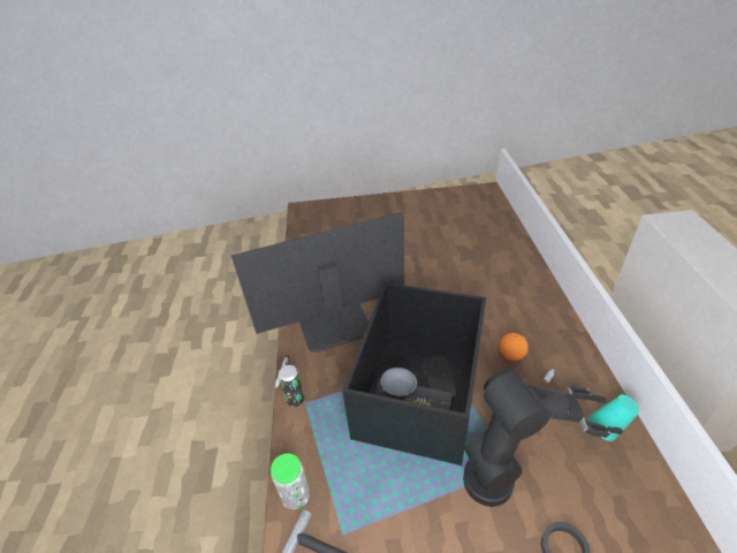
[request] Give me the depth of the jar at pixel (290, 480).
A: 1.04 meters B: 0.52 meters C: 0.26 meters
[reply] A: 1.04 meters
[request] The bowl at pixel (399, 383) is how far from the camera?
A: 1.84 meters B: 0.88 meters C: 1.27 meters
[reply] C: 1.27 meters
[request] Estimate the distance between the camera and the monitor at pixel (323, 279).
A: 0.90 meters B: 1.39 meters
[reply] B: 1.39 meters
[request] Estimate how far the spot at pixel (656, 489) lies from the jar at pixel (290, 480) in the physical scene.
A: 0.87 meters B: 1.67 meters
[reply] A: 0.87 meters
[request] Which is farther out, the spot at pixel (656, 489) or the spot at pixel (568, 362)?
A: the spot at pixel (656, 489) B: the spot at pixel (568, 362)
[reply] B: the spot at pixel (568, 362)
[request] I want to know how far the bowl at pixel (399, 383) is from the can at pixel (291, 385).
A: 0.61 meters B: 0.29 meters
[reply] B: 0.29 meters
[request] So how far away from us is the spot at pixel (296, 525) in this picture?
A: 1.08 meters B: 0.27 meters C: 2.13 meters D: 0.54 meters
[reply] A: 1.08 meters
[request] When you look at this picture and think about how far things are from the camera, which would you say is nearer, the spot at pixel (301, 437) or the spot at pixel (552, 240)?
A: the spot at pixel (552, 240) B: the spot at pixel (301, 437)
[reply] B: the spot at pixel (301, 437)
